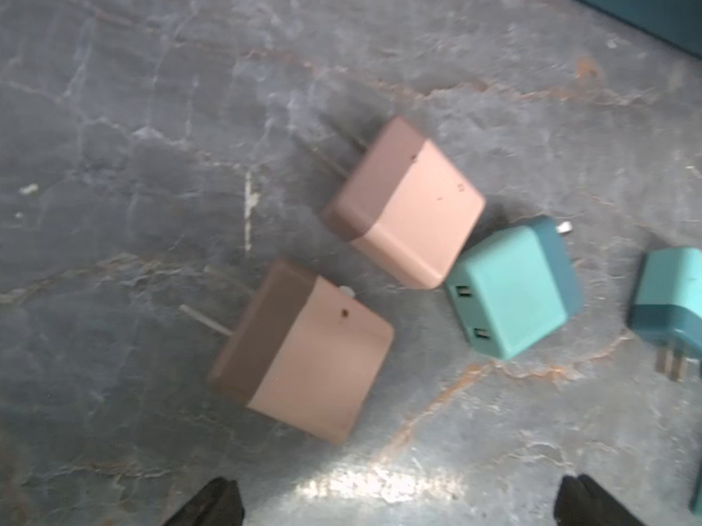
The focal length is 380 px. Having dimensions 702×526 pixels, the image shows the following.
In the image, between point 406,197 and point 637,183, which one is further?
point 637,183

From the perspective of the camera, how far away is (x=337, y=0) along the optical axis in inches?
6.10

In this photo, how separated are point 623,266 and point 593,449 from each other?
0.299 feet

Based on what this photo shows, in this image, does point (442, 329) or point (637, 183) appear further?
point (637, 183)

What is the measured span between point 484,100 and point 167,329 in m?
0.156

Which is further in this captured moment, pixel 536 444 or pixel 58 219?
pixel 536 444

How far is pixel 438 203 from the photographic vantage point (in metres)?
0.133

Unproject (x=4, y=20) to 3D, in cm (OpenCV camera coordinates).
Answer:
(-9.9, -6.5, 12.6)

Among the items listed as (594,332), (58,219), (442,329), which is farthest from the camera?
(594,332)

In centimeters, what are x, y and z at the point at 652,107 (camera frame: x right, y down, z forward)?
(17.6, -8.5, 20.4)

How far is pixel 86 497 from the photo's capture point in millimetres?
122

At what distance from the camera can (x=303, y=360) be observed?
0.117 meters

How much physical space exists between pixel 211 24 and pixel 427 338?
0.134 meters

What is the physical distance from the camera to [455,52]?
16.9 centimetres

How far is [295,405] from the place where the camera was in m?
0.116

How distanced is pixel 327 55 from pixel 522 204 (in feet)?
0.344

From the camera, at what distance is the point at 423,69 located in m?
0.164

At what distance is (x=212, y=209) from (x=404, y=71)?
0.308ft

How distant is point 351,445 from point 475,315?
0.067m

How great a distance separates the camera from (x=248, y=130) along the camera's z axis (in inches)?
5.60

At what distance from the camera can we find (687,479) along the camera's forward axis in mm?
194

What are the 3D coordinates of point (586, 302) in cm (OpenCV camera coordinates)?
(12.1, 1.9, 18.1)

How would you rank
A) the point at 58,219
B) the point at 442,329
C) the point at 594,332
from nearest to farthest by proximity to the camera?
1. the point at 58,219
2. the point at 442,329
3. the point at 594,332
